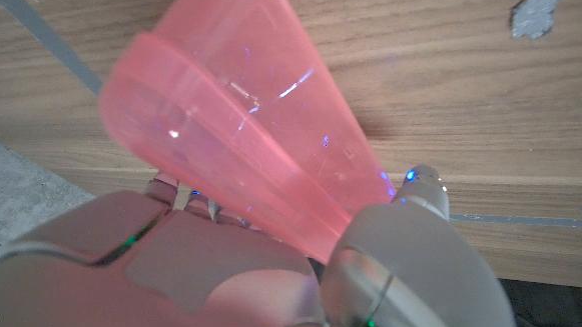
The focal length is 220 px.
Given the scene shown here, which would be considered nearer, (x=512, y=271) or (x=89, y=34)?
(x=89, y=34)

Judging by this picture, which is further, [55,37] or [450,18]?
[55,37]

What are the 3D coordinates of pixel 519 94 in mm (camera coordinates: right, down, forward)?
(131, -36, 135)

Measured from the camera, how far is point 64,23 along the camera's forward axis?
131mm

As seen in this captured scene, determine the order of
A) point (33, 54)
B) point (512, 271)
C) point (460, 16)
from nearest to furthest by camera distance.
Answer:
point (460, 16), point (33, 54), point (512, 271)

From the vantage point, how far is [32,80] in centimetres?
16.9

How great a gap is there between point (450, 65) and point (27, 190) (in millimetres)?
500

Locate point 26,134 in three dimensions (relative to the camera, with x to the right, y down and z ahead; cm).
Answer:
(-29.4, -3.0, 23.4)

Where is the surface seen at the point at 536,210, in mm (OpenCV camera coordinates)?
(241, 43, 229)

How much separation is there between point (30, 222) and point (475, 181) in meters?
0.549

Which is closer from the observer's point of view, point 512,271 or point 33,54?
point 33,54

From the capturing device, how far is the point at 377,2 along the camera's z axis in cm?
10.7

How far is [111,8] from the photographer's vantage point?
0.121 metres

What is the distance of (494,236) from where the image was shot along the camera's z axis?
0.943ft

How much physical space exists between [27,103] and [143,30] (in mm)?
168

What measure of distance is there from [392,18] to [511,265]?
1.467 feet

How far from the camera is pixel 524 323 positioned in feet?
1.521

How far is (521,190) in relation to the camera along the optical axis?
0.676 feet

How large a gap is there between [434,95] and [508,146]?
7.8cm

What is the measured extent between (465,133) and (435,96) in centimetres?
4.4

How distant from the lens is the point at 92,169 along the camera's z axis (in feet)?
0.932

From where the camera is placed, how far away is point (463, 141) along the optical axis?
16.9cm

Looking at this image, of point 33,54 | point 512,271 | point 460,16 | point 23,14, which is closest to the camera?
point 460,16
